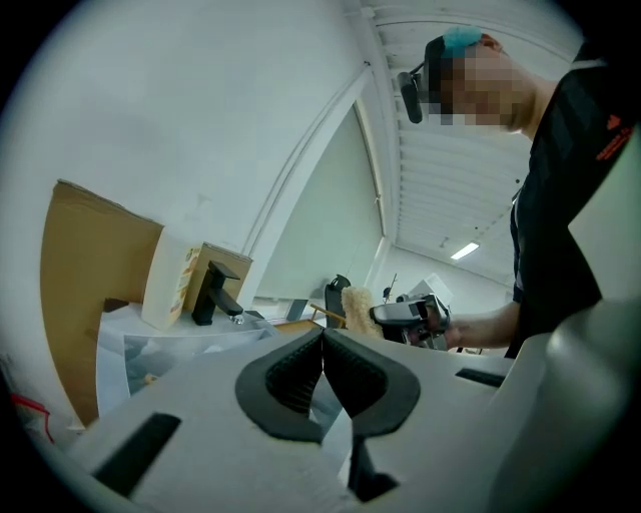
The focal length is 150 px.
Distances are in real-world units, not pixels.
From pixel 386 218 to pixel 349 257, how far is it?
1.56 meters

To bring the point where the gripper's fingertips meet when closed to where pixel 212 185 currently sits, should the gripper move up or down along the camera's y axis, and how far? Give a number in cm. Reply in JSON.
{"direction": "up", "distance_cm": 25.5}

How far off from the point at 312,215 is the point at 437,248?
365.0 centimetres

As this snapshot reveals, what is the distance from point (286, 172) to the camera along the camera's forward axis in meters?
0.57

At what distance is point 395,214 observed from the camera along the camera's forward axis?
9.256 ft

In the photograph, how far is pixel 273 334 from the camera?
466 mm

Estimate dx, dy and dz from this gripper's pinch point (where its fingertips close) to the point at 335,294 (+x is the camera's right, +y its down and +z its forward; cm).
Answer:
(13.8, 34.4, 138.0)

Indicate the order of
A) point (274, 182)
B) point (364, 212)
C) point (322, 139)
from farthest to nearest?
1. point (364, 212)
2. point (322, 139)
3. point (274, 182)

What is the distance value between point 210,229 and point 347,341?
1.602ft

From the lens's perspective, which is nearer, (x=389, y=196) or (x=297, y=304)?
(x=297, y=304)

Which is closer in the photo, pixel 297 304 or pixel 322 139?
pixel 322 139

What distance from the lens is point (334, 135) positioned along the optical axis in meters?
1.02

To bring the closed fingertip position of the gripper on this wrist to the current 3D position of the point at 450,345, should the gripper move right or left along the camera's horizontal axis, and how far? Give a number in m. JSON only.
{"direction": "right", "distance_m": 0.212}

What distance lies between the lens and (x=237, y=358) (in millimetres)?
65

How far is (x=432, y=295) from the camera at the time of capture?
21.0 centimetres

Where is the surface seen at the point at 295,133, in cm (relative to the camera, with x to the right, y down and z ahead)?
(-10.4, -51.5, 54.0)

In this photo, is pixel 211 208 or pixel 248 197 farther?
pixel 248 197

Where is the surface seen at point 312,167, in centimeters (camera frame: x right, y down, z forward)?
(-3.5, -40.8, 65.3)

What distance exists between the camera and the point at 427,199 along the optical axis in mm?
2215

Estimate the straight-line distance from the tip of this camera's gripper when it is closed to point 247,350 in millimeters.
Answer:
61

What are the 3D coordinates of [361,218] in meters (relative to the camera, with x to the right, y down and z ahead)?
(0.550, -0.487, 1.988)

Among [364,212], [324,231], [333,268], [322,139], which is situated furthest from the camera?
[364,212]

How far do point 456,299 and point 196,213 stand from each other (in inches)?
177.31

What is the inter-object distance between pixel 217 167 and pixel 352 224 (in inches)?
62.42

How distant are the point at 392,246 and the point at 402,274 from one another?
80.4 cm

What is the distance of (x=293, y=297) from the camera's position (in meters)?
1.22

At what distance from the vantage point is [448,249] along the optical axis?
301.9 cm
